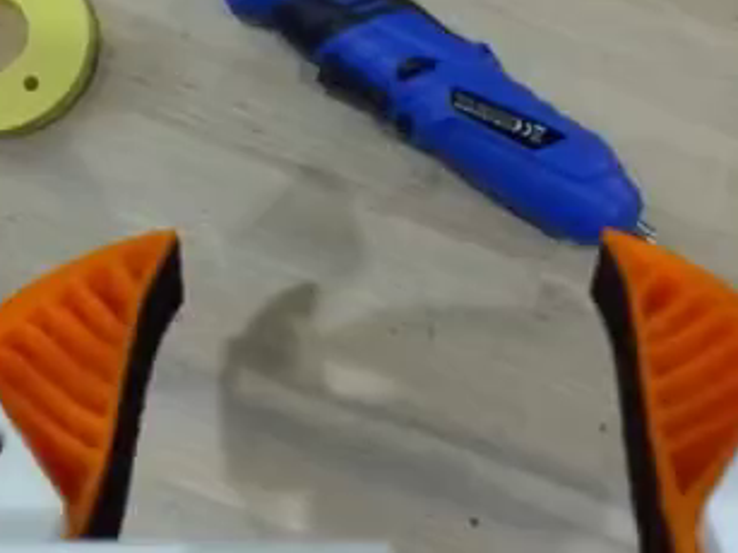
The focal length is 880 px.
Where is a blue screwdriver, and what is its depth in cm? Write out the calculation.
Pixel: (433, 82)
Opposite edges: (412, 142), (480, 43)
Apparent span = √((480 − 412)² + (142 − 43)²) = 120 px
True span ≈ 5.3 cm
Depth = focal length × true span ÷ apparent span = 880 × 5.3 ÷ 120 = 38.9 cm
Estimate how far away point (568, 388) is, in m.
0.405
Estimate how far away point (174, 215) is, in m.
0.402
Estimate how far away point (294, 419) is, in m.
0.395
